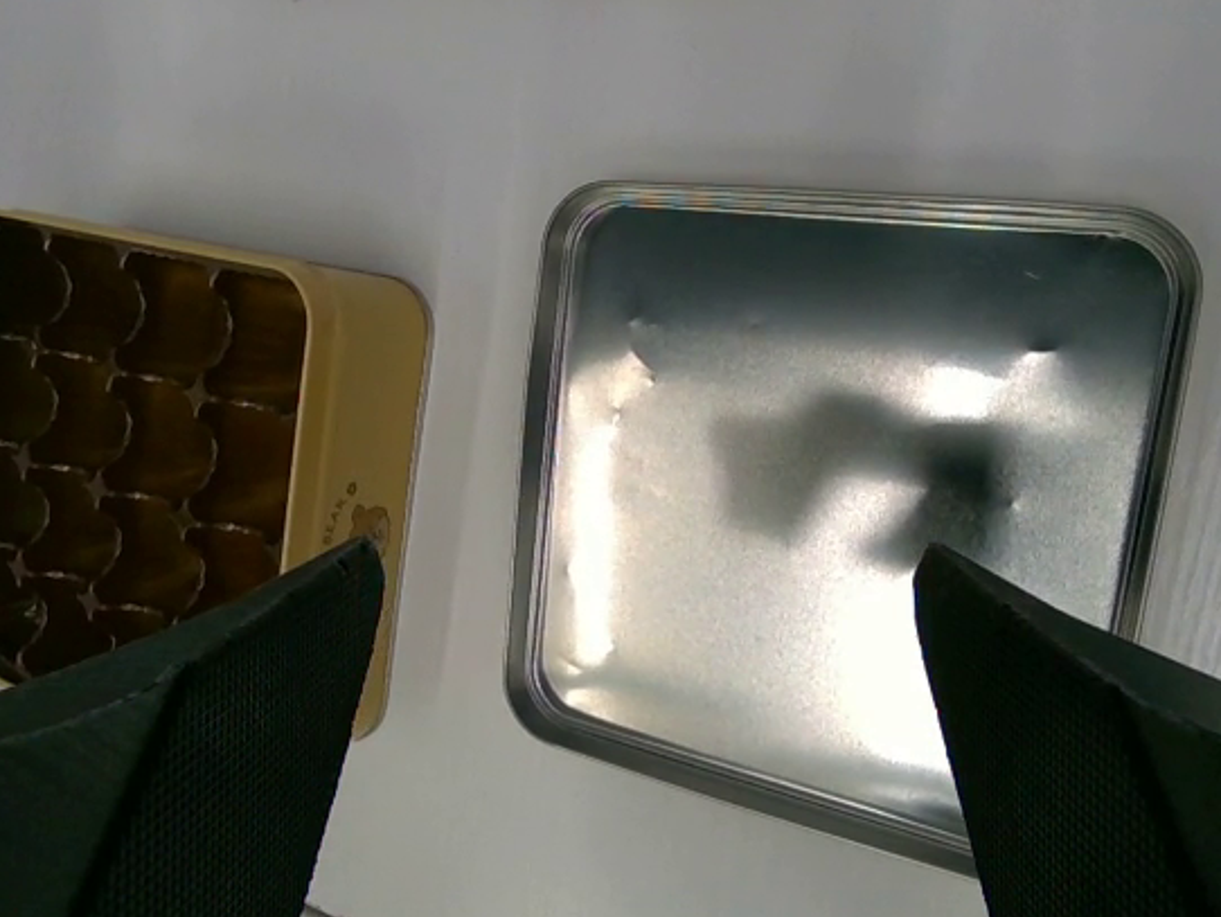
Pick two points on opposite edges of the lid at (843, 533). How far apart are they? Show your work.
Real span: about 19.2 cm
Opposite edges: (813, 827), (878, 195)
Span in pixels = sqrt((878 - 813)^2 + (827 - 195)^2) = 635 px
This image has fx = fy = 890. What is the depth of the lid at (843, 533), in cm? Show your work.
Distance from the camera = focal length * real span / span in pixels = 890 * 19.2 / 635 = 26.9 cm
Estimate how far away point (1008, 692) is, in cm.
11.1
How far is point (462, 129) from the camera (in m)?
0.304
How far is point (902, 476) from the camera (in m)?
0.255
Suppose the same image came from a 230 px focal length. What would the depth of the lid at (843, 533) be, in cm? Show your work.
Distance from the camera = focal length * real span / span in pixels = 230 * 19.2 / 635 = 7.0 cm
